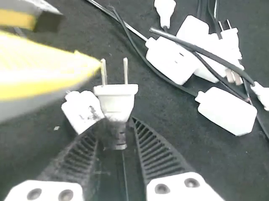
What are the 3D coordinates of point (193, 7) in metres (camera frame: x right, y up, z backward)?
(0.079, 0.117, -0.248)

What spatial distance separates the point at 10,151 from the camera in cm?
15.4

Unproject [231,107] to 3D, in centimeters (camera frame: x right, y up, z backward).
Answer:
(9.6, -0.9, -18.5)

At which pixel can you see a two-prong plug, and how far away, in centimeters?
(114, 98), 11.5 centimeters

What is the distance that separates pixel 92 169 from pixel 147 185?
1.08 inches

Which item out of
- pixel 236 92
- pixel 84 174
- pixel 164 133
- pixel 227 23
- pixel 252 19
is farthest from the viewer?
pixel 252 19

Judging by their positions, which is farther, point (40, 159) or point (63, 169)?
point (40, 159)

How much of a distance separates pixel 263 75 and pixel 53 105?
0.242 meters

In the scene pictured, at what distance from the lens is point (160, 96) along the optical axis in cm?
19.6

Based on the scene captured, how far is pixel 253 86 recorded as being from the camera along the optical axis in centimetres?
20.0

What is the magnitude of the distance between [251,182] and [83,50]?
8.30 inches

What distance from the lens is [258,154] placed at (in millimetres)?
197

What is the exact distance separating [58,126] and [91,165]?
0.091 metres

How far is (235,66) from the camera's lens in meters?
0.180

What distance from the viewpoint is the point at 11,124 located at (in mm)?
161

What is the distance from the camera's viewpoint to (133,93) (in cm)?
11.5

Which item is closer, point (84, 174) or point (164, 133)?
point (84, 174)

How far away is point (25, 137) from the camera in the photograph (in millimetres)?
160
